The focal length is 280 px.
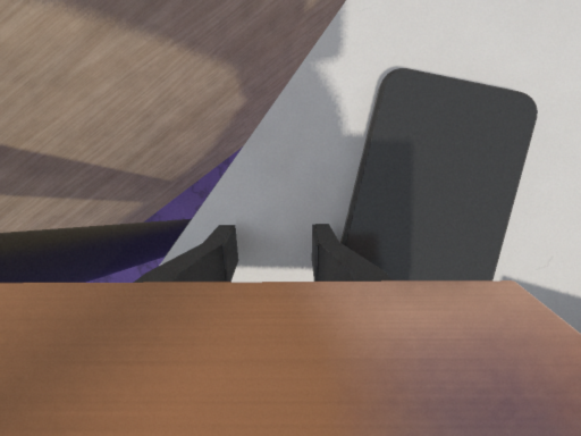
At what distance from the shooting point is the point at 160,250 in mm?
624

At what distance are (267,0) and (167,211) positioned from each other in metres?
0.799

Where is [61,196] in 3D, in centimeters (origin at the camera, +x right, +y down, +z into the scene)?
(-48.6, -4.5, 60.5)

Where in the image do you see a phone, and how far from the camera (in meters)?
(438, 176), 0.127 meters

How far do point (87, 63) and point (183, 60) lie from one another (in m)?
0.150

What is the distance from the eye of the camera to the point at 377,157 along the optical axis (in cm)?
12.8

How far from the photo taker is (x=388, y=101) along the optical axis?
0.417 ft

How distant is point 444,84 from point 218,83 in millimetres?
575

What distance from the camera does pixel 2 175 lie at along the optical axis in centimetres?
45.3

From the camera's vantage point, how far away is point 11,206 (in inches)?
20.86

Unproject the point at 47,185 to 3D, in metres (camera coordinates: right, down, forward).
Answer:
(-0.464, -0.062, 0.543)

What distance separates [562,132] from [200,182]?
3.407 ft

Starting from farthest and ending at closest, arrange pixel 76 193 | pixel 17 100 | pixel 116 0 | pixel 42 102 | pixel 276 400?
1. pixel 76 193
2. pixel 42 102
3. pixel 17 100
4. pixel 116 0
5. pixel 276 400

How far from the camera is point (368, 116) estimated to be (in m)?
0.136

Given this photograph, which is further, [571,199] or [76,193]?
[76,193]

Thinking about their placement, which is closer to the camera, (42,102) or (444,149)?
(444,149)

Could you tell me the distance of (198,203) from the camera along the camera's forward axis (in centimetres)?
106.0

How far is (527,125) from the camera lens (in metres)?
0.124
